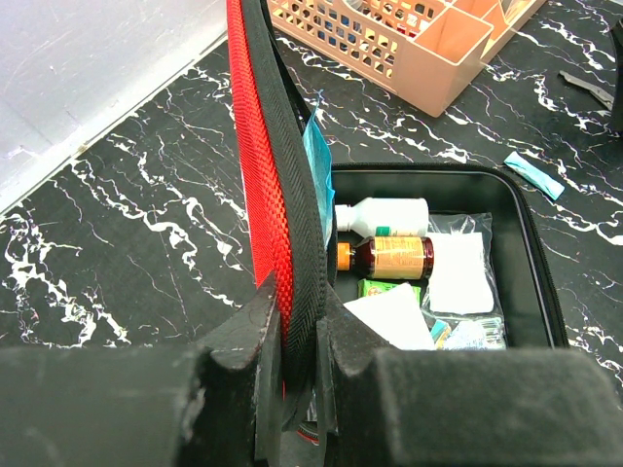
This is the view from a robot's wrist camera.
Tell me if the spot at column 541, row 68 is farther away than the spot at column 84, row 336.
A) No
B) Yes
B) Yes
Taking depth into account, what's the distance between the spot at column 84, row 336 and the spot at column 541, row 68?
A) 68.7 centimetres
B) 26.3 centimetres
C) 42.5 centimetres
A) 68.7 centimetres
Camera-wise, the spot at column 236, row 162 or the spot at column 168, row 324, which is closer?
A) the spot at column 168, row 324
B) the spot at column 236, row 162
A) the spot at column 168, row 324
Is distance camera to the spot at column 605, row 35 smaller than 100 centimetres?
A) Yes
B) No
A) Yes
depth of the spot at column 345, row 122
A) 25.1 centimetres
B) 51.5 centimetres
B) 51.5 centimetres
